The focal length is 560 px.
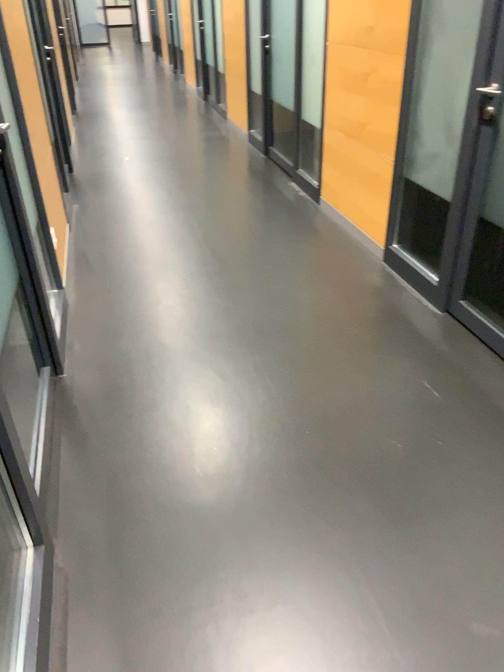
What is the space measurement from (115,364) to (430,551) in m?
1.47

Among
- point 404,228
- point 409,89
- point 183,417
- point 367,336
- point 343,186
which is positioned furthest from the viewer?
point 343,186

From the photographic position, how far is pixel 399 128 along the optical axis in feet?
9.75

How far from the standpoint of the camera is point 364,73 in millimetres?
3205

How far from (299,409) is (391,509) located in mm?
548

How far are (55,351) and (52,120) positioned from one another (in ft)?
6.91

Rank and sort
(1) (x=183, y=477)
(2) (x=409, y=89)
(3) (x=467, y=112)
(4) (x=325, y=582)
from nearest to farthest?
1. (4) (x=325, y=582)
2. (1) (x=183, y=477)
3. (3) (x=467, y=112)
4. (2) (x=409, y=89)

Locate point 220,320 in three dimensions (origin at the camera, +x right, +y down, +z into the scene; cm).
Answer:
(-15, -4, 275)

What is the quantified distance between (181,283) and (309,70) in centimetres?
210

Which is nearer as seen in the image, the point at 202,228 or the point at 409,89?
the point at 409,89

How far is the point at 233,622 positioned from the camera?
143cm

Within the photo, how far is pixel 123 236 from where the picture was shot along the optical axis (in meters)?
3.74

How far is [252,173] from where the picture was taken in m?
4.91

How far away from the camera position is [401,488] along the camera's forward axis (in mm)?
1786

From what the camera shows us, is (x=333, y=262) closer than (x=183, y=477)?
No

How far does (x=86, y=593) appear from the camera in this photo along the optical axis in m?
1.50

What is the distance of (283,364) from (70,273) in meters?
1.50

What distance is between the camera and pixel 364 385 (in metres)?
2.25

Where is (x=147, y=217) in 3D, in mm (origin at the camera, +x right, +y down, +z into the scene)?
(-750, -800, 4027)

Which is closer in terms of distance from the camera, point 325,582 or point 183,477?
point 325,582

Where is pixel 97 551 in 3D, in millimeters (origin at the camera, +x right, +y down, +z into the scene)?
(-444, 643, 1613)

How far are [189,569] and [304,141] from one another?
3.62 meters

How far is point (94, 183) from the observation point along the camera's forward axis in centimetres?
477
